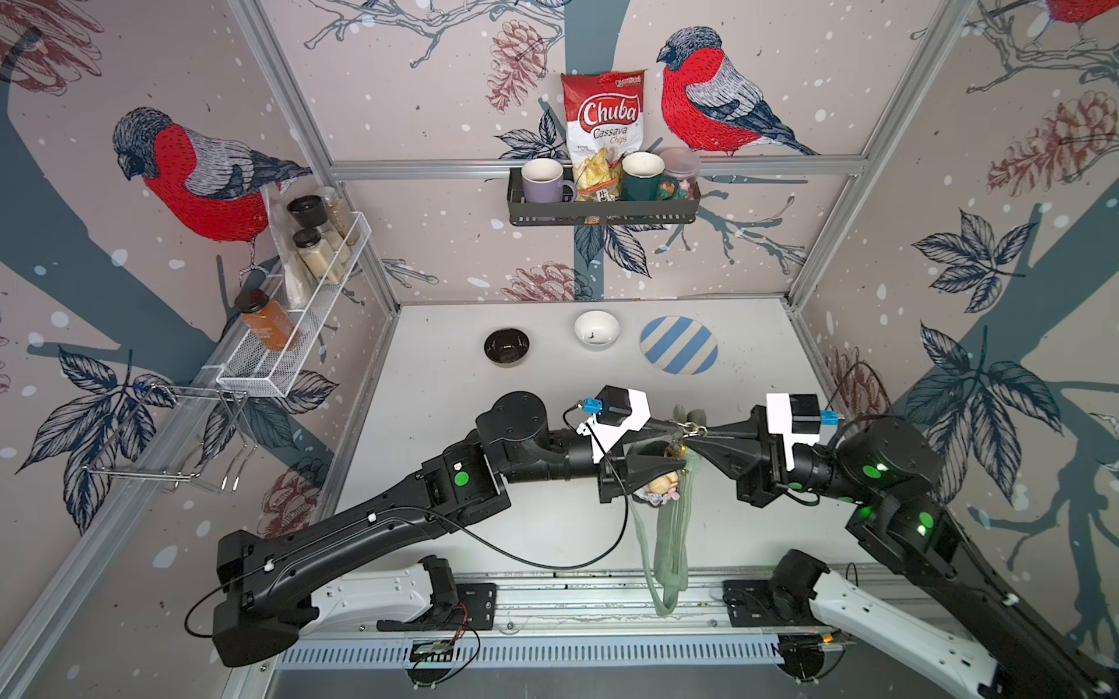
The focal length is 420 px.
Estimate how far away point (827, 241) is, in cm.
109.1
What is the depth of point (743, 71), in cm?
84.0
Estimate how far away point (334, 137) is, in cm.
91.0
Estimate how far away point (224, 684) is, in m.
0.69
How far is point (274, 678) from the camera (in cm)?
69.4
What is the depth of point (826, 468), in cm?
46.3
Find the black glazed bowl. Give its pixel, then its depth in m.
(506, 348), 1.083 m
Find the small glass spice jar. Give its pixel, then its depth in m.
(337, 212), 0.854 m
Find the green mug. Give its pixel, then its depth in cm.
(642, 179), 81.2 cm
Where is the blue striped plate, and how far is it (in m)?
(678, 345), 1.127 m
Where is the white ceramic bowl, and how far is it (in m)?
(597, 330), 1.137 m
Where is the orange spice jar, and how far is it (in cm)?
(272, 327), 68.2 cm
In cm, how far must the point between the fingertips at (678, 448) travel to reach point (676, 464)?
2.7
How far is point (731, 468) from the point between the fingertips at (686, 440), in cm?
6.3
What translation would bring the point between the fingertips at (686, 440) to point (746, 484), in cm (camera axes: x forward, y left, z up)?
-1.2, -6.6, -4.8
